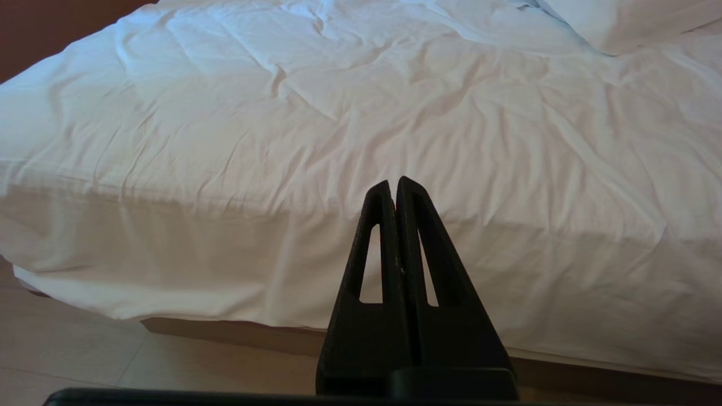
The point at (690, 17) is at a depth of 27 inches.
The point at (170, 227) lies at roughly 19 inches from the camera.
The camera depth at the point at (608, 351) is 19 inches.
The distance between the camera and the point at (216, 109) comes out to 21 inches.
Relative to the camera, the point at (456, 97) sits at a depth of 21 inches.
